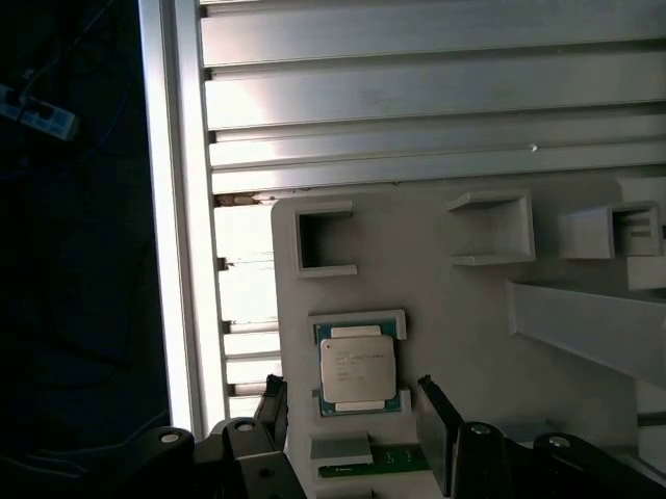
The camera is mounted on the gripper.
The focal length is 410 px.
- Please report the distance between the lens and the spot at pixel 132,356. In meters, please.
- The camera is 1.08m from the spot at pixel 132,356.
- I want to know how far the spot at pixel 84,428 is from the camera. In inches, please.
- I'd estimate 43in.
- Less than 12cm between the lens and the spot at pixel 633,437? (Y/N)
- N
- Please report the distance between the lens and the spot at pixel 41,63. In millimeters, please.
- Somewhere near 1076mm.
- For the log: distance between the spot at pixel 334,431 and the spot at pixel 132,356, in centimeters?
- ~99cm
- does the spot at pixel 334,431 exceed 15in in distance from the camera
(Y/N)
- N
